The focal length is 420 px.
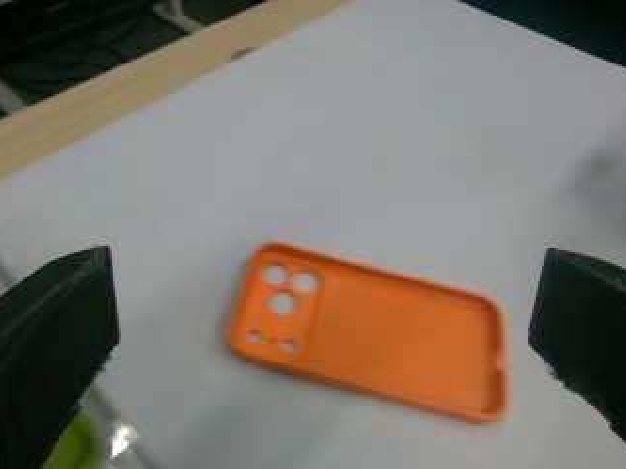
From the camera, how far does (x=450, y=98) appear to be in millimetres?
395

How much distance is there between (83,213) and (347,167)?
0.193 meters

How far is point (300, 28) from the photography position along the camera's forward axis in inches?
17.67

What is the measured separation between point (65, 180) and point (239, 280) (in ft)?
0.505

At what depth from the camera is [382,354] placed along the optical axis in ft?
0.782

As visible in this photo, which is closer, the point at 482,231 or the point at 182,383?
the point at 182,383

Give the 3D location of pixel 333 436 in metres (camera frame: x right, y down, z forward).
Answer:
(0.010, 0.101, 0.212)

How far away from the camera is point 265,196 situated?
0.302m

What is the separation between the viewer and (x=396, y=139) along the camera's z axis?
0.353 meters

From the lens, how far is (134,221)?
0.908 ft

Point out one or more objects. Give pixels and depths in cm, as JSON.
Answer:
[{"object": "case", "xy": [364, 331], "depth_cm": 24.6}]

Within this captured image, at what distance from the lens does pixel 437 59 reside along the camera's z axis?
0.435 m

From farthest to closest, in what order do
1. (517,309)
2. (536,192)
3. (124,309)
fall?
1. (536,192)
2. (517,309)
3. (124,309)

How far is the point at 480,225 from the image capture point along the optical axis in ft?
1.004

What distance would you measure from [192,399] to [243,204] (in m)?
0.135

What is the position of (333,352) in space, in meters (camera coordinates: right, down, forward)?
(0.011, 0.066, 0.236)

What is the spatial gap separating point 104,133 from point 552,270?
13.18 inches
